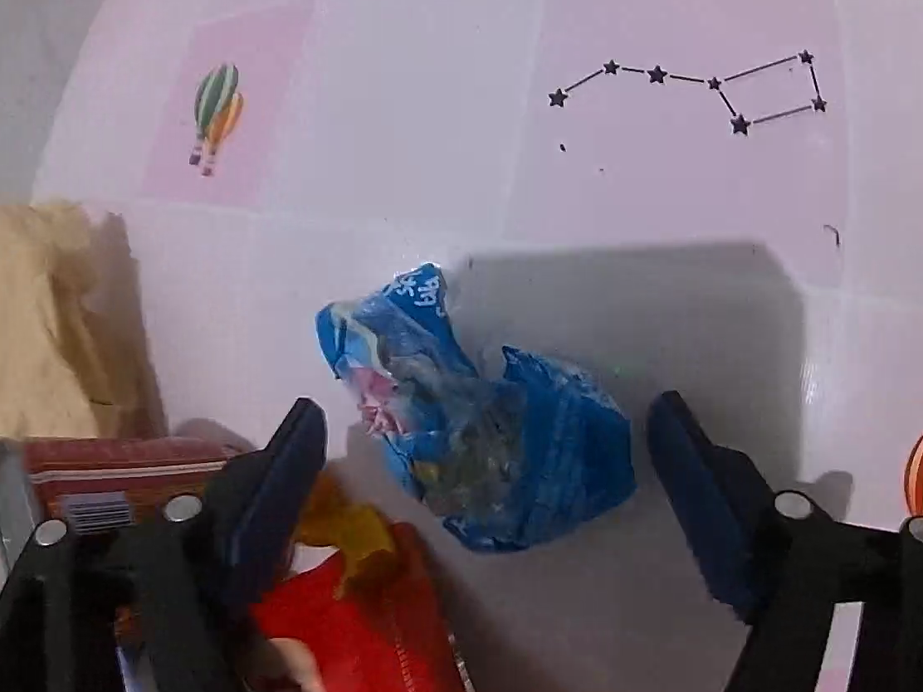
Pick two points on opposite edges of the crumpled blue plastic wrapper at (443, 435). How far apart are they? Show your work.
Physical size ≈ 3.9 cm
Edge pixels: (399, 481), (525, 351)
Apparent size = √((525 − 399)² + (481 − 351)²) = 181 px
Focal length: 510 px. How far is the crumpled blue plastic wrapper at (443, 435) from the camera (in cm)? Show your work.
Distance = focal length × physical size ÷ apparent size = 510 × 3.9 ÷ 181 = 11.0 cm
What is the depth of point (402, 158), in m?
0.162
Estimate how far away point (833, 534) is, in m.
0.062
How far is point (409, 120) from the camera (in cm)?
16.4
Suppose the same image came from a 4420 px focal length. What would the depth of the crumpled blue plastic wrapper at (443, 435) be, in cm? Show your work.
Distance = focal length × physical size ÷ apparent size = 4420 × 3.9 ÷ 181 = 95.2 cm
